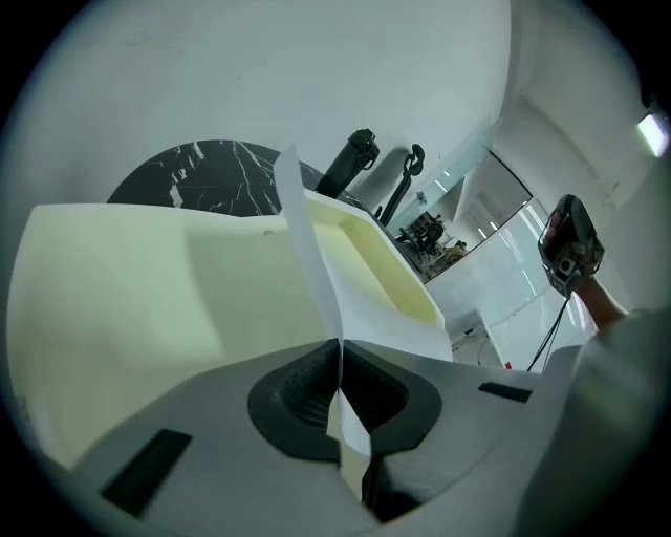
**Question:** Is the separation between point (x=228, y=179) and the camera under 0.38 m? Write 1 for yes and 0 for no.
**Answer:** 1

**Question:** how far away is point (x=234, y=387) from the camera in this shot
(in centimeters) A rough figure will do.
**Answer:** It's about 5 cm away.

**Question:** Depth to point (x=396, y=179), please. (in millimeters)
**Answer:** Estimated at 1193 mm.

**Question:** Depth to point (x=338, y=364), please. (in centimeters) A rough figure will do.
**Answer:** 10 cm from the camera.

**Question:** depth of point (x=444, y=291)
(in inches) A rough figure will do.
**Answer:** Its depth is about 92 in.

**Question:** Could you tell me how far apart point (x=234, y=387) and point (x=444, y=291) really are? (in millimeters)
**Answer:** I'd say 2954 mm.

